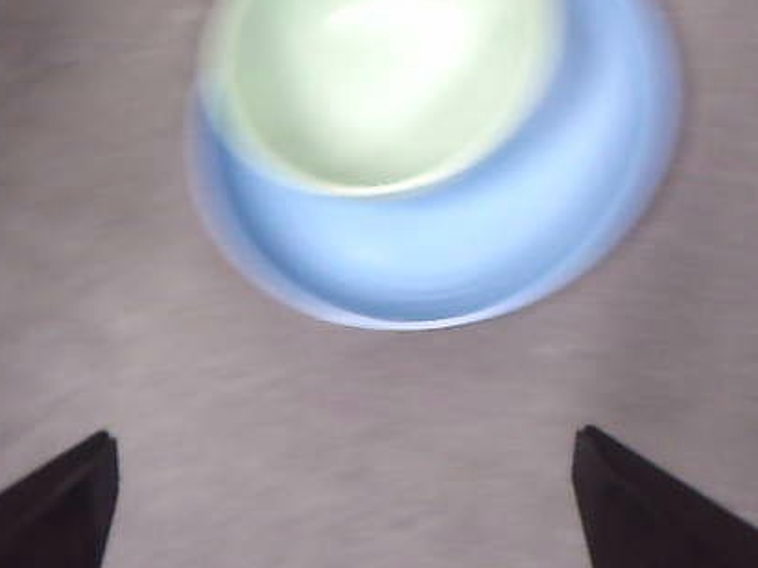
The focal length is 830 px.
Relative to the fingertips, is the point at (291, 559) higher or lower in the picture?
Lower
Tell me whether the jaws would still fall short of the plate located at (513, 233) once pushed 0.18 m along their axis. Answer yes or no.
Yes
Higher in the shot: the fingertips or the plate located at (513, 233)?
The plate located at (513, 233)
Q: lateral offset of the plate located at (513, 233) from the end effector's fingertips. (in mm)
73 mm right
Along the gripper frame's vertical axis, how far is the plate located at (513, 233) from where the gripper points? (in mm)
48 mm down
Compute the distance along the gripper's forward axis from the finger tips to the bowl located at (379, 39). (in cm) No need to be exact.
~31 cm
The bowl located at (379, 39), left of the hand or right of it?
Right
